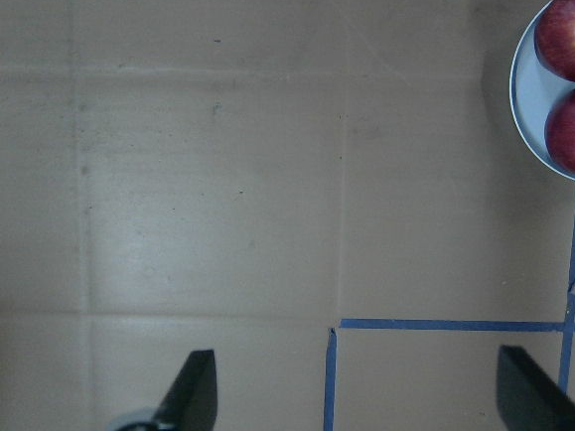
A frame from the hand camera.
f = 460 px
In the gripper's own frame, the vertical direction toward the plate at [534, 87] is up.
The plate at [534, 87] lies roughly 357 millimetres from the fingertips.
